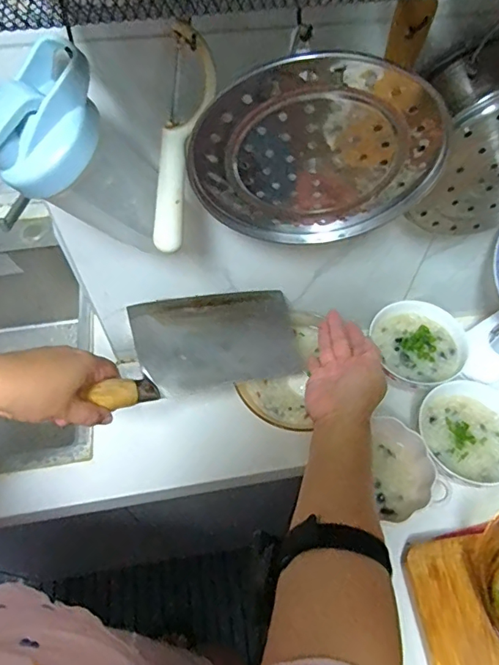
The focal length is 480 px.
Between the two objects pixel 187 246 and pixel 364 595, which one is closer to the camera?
pixel 364 595

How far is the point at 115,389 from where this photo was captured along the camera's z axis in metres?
0.42

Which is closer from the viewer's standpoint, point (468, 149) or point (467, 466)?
point (468, 149)

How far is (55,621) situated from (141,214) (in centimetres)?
38.3

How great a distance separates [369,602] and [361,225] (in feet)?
0.98

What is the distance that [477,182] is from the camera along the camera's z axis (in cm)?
40.1

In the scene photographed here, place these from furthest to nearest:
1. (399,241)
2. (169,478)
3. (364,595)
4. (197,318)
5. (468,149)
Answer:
(169,478), (399,241), (197,318), (468,149), (364,595)

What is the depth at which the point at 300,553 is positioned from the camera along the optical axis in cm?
34.8

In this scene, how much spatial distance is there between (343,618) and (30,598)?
12.87 inches

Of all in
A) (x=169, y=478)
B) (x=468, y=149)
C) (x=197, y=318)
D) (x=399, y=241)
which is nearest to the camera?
(x=468, y=149)

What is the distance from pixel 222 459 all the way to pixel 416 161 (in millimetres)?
411

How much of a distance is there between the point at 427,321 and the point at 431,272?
79mm

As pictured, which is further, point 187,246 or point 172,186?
point 187,246

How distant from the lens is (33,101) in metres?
0.28

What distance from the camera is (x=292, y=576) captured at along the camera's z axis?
13.32 inches

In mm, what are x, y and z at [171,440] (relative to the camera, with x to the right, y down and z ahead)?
(-102, 142, 623)

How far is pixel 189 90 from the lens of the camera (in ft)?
1.08

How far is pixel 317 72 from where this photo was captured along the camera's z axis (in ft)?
0.95

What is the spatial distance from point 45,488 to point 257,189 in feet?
1.49

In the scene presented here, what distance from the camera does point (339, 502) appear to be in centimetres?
39.1

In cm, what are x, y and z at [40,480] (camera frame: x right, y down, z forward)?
(-26.2, 18.4, 59.5)

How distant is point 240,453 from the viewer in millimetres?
604

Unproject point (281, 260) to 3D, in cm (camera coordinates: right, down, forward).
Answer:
(3.7, -8.3, 55.0)
